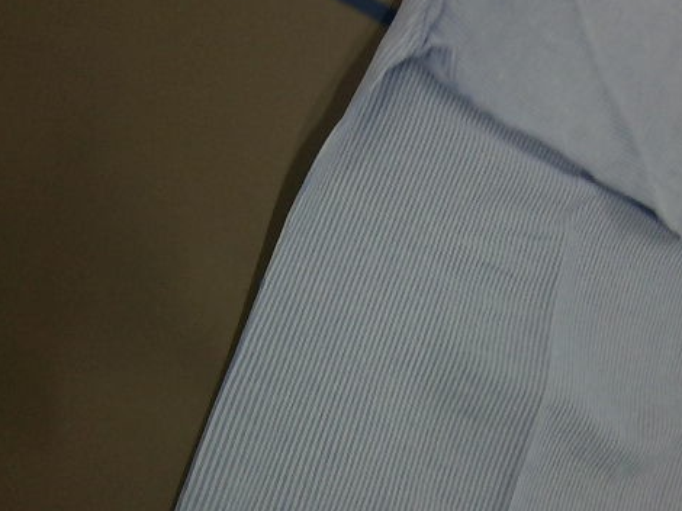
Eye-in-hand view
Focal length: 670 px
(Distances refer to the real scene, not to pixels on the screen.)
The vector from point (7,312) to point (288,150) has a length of 12.2 centimetres.
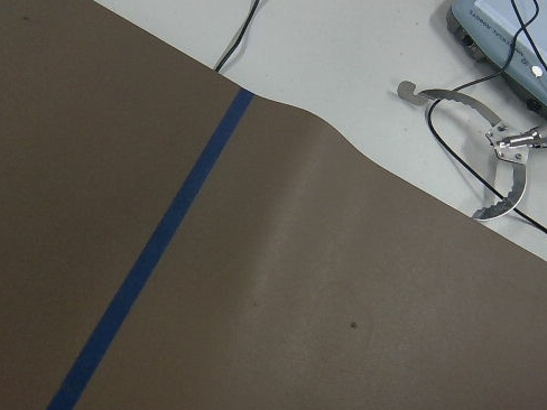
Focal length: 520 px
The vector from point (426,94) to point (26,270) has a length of 45.2 centimetres.
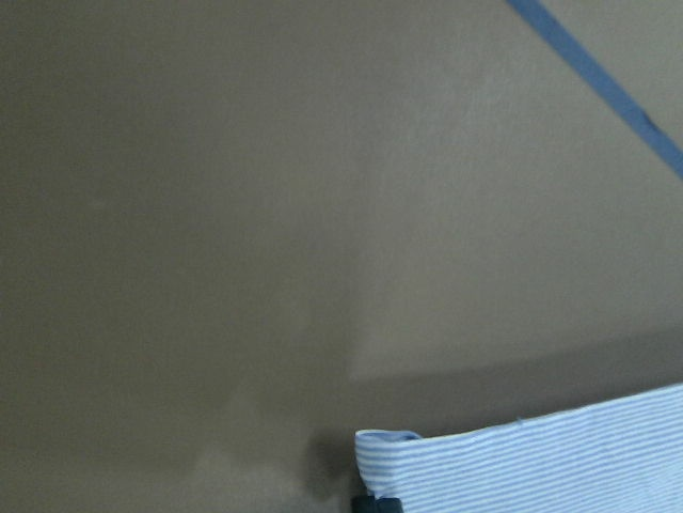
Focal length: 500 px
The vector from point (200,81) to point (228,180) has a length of 2.9 centimetres.
